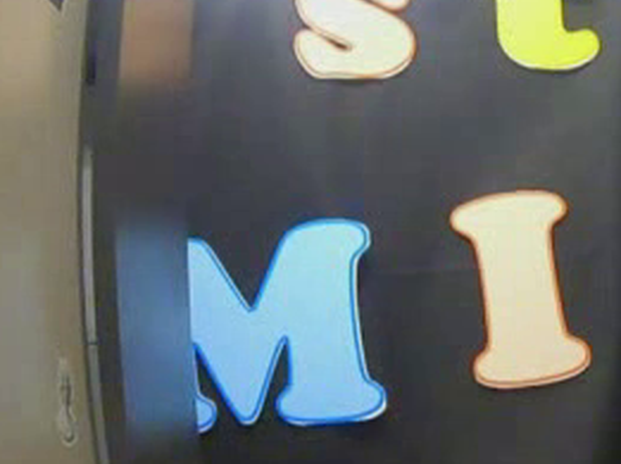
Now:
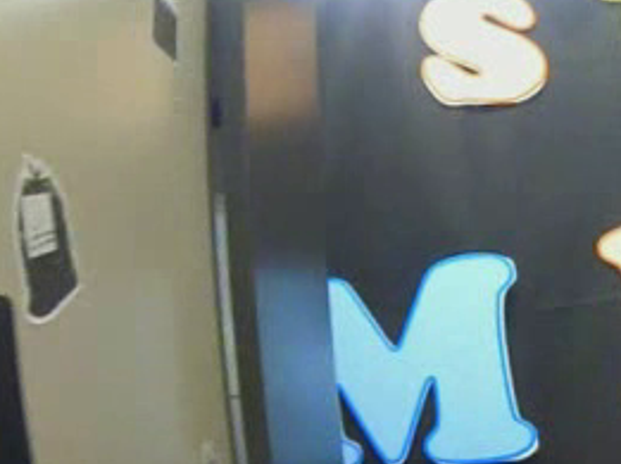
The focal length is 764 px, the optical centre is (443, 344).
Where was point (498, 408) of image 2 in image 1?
[348, 368]
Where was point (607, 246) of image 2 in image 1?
[460, 218]
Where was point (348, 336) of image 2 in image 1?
[205, 295]
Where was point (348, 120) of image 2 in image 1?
[218, 86]
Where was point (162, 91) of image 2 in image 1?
[47, 37]
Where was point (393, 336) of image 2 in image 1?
[249, 297]
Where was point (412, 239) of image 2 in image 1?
[272, 203]
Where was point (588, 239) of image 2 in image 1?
[442, 210]
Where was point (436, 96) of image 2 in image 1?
[306, 68]
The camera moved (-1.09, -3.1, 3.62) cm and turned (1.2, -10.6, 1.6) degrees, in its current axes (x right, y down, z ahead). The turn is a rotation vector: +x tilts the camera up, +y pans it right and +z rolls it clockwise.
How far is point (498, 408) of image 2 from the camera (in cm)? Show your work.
In image 1: (348, 368)
Lens distortion: too large to triangulate
Depth ~ 103.8 cm
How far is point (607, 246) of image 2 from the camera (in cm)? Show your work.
In image 1: (460, 218)
Lens distortion: too large to triangulate
Depth ~ 107.5 cm
